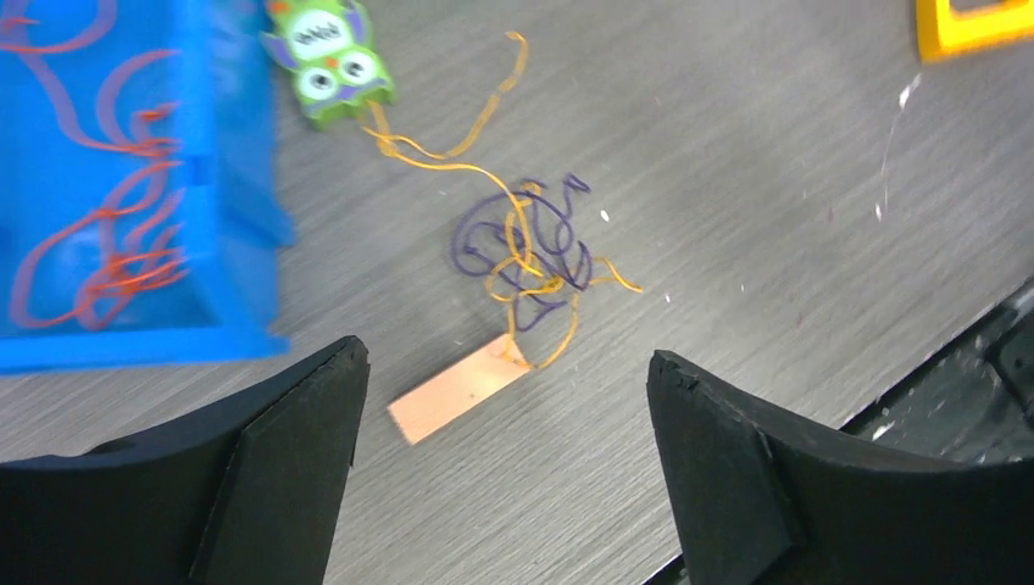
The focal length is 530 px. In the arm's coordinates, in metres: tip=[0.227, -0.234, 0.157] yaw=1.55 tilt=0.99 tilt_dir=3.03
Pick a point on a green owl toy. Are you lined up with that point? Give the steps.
Green owl toy: pixel (327, 61)
Spot straight below the gripper: (474, 357)
Offset right in the image ≈ -0.081 m
Offset up in the image ≈ 0.156 m
Image right, in the arm's axes = (cos(yaw), sin(yaw)) = (cos(1.55), sin(1.55)) = (0.021, 1.000)
Image up, in the arm's axes = (-sin(yaw), cos(yaw)) = (-1.000, 0.021)
Move = offset right × image right + offset up × image up = -0.081 × (0.021, 1.000) + 0.156 × (-1.000, 0.021) = (-0.158, -0.078) m
New position = tip + move = (0.227, -0.234) + (-0.158, -0.078) = (0.069, -0.312) m
Length of the move = √((-0.158)² + (-0.078)²) = 0.176 m
Lined up (within 0.02 m)? 0.176 ≥ 0.02, so no
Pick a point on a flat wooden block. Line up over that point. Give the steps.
Flat wooden block: pixel (457, 393)
Spot straight below the gripper: (474, 357)
Offset right in the image ≈ -0.010 m
Offset up in the image ≈ -0.019 m
Image right, in the arm's axes = (cos(yaw), sin(yaw)) = (cos(1.55), sin(1.55)) = (0.021, 1.000)
Image up, in the arm's axes = (-sin(yaw), cos(yaw)) = (-1.000, 0.021)
Move = offset right × image right + offset up × image up = -0.010 × (0.021, 1.000) + (-0.019) × (-1.000, 0.021) = (0.019, -0.010) m
New position = tip + move = (0.227, -0.234) + (0.019, -0.010) = (0.246, -0.244) m
Length of the move = √(0.019² + (-0.010)²) = 0.021 m
Lined up already (within 0.02 m)? 0.021 ≥ 0.02, so no
